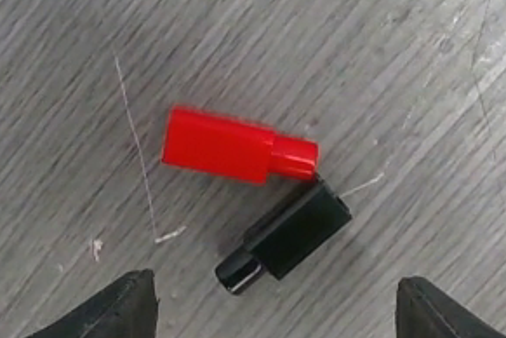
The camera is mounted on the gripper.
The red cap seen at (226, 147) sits 6 in from the camera.
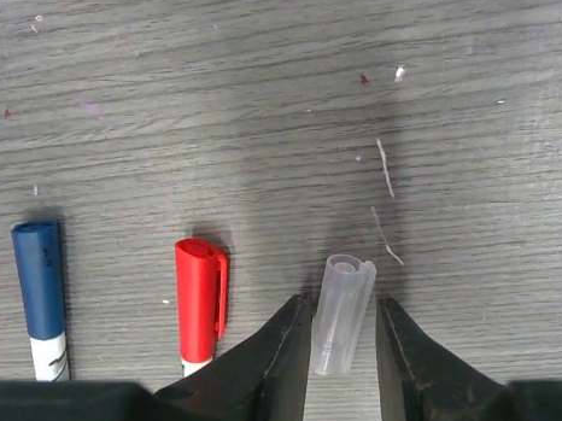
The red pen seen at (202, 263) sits 5 in from the camera.
